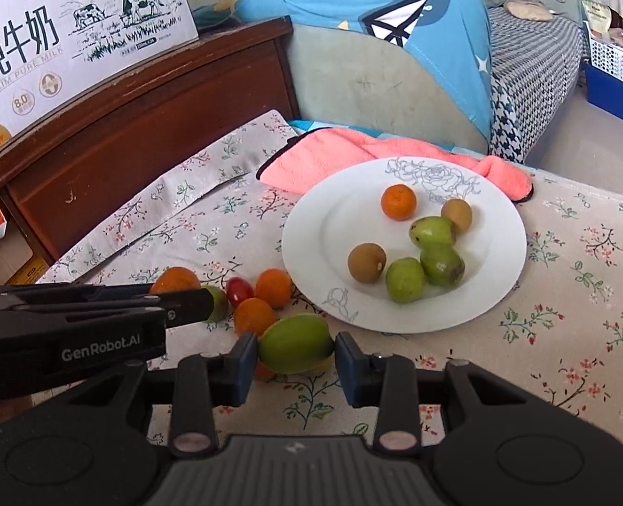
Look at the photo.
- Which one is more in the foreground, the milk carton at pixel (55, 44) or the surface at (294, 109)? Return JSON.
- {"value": "milk carton at pixel (55, 44)"}
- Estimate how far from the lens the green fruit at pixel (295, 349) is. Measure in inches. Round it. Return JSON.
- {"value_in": 5}
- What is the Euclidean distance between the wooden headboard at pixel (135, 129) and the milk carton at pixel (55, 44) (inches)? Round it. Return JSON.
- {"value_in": 7}
